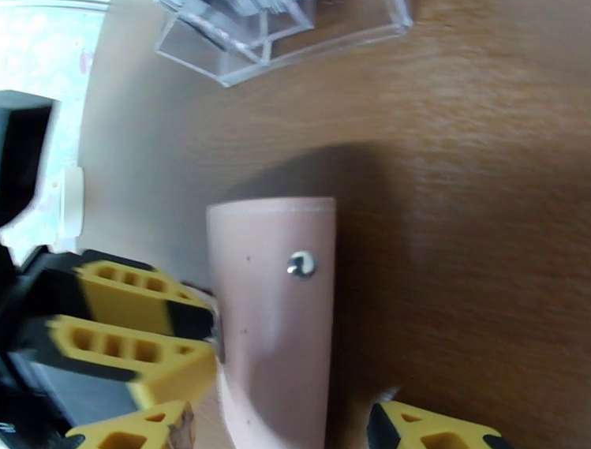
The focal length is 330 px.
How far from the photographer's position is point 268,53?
4.81 inches

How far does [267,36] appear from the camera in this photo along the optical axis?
112mm

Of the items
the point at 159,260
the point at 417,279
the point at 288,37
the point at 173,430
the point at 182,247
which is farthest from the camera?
the point at 159,260

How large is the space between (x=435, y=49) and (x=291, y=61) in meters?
0.059

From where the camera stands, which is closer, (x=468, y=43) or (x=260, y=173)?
(x=468, y=43)

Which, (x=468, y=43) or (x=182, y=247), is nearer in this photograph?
(x=468, y=43)

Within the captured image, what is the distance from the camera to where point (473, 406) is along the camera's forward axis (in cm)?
7.2

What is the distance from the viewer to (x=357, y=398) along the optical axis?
10.1 centimetres

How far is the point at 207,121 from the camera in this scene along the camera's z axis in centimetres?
16.2

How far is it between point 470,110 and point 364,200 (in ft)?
0.139

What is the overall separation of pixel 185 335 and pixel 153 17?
0.917ft

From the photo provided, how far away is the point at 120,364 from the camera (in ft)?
0.282

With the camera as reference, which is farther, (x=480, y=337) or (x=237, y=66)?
(x=237, y=66)

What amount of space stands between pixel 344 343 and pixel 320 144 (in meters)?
0.067

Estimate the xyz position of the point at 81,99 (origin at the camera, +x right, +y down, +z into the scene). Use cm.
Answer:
(-44.9, -27.3, 54.9)

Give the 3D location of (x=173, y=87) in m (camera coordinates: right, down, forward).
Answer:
(-0.080, -0.091, 0.195)

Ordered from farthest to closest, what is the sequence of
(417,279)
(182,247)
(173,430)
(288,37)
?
1. (182,247)
2. (288,37)
3. (417,279)
4. (173,430)

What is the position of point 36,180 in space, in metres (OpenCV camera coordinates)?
(-0.098, -0.019, 0.095)

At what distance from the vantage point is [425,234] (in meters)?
0.085

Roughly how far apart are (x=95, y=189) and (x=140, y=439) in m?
0.395

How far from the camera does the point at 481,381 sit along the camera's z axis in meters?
0.071

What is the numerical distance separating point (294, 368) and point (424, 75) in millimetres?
92

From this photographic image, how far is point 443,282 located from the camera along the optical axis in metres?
0.082
